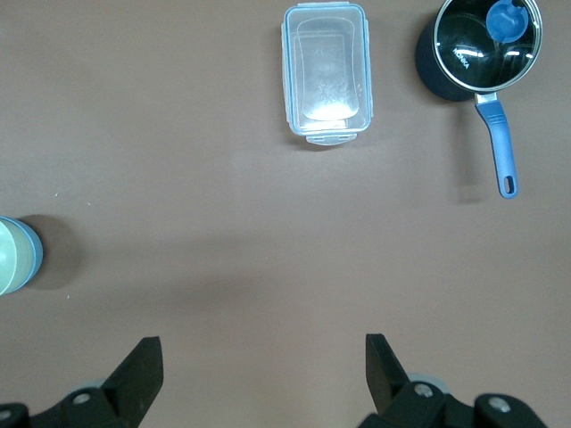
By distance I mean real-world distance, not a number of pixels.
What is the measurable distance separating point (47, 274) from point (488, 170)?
2.734 ft

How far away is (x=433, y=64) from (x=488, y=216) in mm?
295

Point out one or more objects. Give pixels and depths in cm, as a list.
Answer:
- green bowl (7, 254): 54.2 cm
- table (263, 361): 65.0 cm

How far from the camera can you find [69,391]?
0.644 meters

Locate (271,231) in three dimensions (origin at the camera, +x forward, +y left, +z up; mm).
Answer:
(630, 29, -29)

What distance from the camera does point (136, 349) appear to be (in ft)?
0.460

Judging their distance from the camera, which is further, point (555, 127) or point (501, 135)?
point (555, 127)

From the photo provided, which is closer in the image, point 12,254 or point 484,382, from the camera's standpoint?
point 12,254

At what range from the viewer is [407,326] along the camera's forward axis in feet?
2.137

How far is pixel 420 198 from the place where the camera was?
2.076ft

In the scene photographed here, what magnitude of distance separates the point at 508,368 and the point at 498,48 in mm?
584

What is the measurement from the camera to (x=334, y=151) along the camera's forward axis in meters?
0.622

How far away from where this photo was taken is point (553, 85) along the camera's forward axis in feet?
2.041

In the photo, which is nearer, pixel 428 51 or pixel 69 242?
pixel 428 51

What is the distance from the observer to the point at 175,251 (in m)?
0.629

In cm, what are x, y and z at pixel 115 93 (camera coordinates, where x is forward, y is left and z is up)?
(60.5, 30.4, 21.6)

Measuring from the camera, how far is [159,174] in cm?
61.8

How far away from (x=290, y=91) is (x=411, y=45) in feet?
0.800
